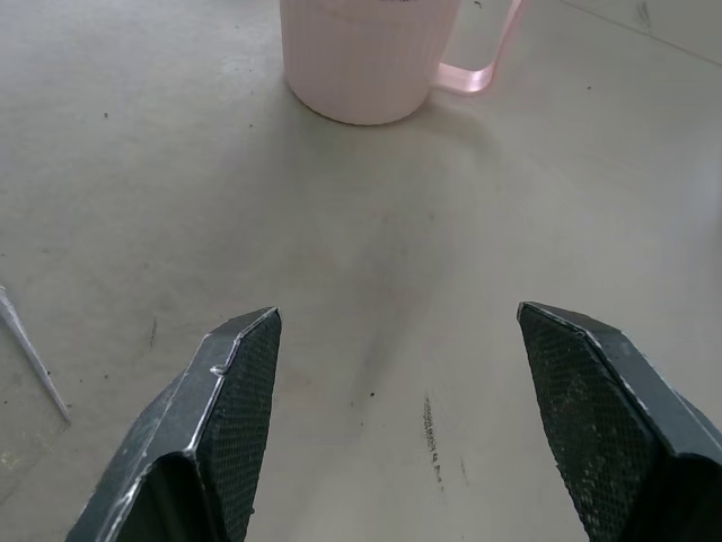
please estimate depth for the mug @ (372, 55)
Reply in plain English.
The depth at the mug @ (372, 55) is 16.7 centimeters.
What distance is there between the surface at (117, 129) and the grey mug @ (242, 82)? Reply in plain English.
This photo doesn't show any grey mug.
